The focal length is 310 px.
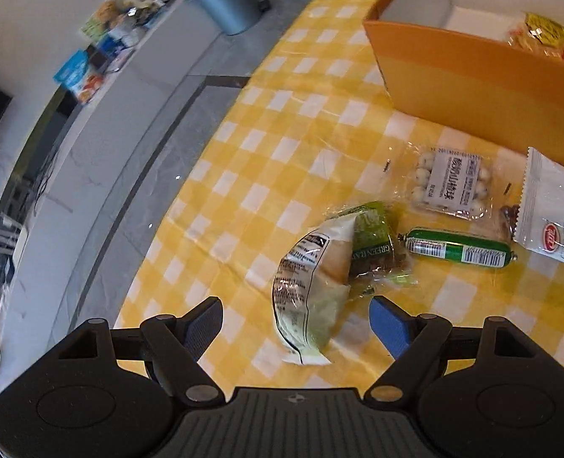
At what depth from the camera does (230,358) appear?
27.4 centimetres

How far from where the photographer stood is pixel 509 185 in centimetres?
20.1

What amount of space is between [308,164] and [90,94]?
145.4cm

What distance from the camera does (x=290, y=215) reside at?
29.6cm

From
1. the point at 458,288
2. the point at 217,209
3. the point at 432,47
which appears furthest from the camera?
the point at 217,209

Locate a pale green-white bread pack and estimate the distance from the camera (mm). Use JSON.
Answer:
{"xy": [315, 283], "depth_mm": 180}

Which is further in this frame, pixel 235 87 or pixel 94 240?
pixel 94 240

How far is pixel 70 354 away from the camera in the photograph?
2.70 inches

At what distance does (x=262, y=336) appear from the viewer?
0.267 meters

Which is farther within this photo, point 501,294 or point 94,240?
point 94,240

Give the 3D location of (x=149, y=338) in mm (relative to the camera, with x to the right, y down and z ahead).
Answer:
(-39, 32, 82)

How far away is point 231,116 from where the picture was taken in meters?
0.401

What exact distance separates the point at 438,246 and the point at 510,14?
322mm

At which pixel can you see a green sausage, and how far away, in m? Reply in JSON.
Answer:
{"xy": [458, 247], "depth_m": 0.193}

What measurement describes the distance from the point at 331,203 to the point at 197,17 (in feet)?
4.974

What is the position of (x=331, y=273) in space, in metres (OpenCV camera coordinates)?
(0.029, 0.026, 0.183)

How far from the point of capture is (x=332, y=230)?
7.42 inches

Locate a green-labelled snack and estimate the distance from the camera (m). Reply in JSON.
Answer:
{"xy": [374, 237], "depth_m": 0.221}

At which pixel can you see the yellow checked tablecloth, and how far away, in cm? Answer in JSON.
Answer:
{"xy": [252, 157], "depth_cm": 35.0}

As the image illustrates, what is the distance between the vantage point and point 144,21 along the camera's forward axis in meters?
1.203

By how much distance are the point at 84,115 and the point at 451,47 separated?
151.2 cm
